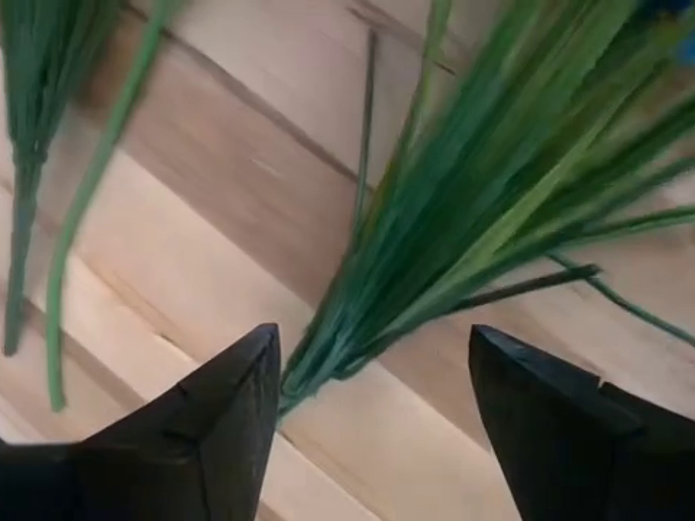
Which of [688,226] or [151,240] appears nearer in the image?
[688,226]

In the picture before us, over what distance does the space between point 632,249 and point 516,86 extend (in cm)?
5.2

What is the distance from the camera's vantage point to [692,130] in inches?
4.07

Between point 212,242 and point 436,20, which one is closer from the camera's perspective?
point 436,20

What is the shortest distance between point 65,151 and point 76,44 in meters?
0.043

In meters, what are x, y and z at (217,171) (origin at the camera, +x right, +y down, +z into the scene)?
(-0.040, -0.028, 0.145)

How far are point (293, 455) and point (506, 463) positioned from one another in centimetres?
10.5

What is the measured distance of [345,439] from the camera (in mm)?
164

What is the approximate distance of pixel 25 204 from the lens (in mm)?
161

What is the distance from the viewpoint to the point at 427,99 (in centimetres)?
11.7

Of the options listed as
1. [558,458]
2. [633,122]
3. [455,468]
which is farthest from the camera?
[455,468]

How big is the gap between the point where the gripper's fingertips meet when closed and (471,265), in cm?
2.7

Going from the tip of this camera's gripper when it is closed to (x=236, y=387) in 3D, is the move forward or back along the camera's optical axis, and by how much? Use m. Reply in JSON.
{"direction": "back", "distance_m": 0.036}

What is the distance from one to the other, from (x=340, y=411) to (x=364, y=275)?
0.067m

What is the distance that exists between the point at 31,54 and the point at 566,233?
15.4 centimetres

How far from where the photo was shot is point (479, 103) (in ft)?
0.328

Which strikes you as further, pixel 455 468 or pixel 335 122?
pixel 455 468

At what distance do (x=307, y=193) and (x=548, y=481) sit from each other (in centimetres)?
9.4

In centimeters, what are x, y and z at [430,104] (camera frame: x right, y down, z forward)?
(2.1, -3.9, 11.7)

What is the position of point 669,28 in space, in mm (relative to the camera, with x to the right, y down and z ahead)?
(65, -47, 94)

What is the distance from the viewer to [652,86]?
0.101 metres

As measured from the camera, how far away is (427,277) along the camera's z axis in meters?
0.111

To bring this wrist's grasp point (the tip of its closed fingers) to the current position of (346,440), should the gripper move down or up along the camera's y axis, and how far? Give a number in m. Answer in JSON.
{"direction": "down", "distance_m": 0.045}

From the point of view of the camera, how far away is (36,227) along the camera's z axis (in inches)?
7.01

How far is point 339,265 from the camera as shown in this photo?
0.464 ft

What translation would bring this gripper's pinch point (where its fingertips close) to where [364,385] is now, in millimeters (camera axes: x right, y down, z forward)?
(-3, 23, 45)

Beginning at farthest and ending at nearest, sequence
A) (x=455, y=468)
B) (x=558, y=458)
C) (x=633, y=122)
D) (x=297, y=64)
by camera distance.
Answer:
(x=455, y=468), (x=297, y=64), (x=633, y=122), (x=558, y=458)
